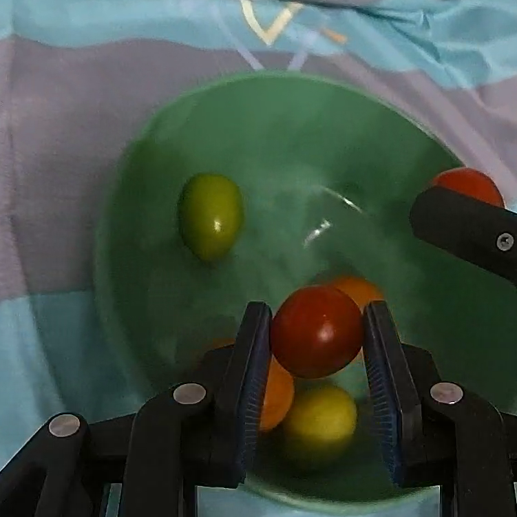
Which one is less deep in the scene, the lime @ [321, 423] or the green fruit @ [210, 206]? the lime
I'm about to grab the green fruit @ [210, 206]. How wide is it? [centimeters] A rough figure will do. 3 centimeters
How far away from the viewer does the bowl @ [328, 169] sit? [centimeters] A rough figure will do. 26 centimeters
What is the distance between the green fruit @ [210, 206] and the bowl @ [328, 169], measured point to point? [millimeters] 85 millimeters
